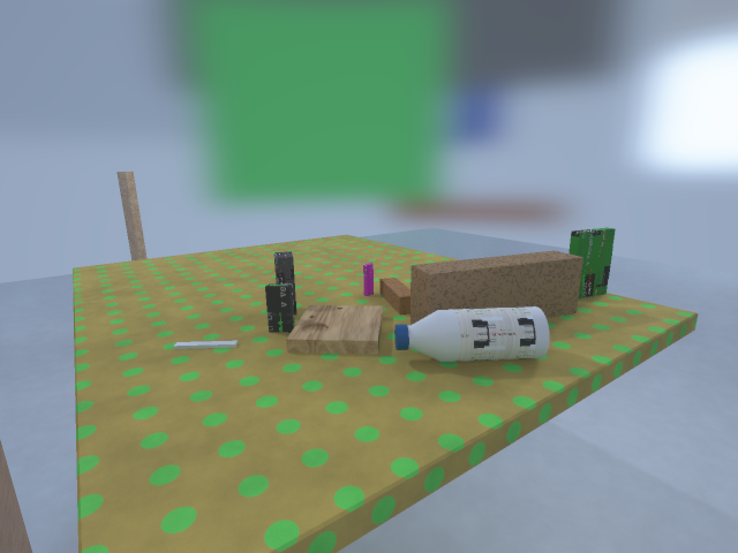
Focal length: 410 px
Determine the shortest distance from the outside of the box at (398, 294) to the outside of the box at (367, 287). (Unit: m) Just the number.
0.012
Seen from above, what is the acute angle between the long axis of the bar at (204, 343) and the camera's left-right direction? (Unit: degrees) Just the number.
2
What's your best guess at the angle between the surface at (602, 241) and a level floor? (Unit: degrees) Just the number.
90
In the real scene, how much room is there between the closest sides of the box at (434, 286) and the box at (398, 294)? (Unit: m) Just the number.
0.036
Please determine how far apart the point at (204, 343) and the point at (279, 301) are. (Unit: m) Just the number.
0.109
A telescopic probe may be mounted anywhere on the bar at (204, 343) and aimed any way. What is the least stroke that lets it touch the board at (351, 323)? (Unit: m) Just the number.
0.071
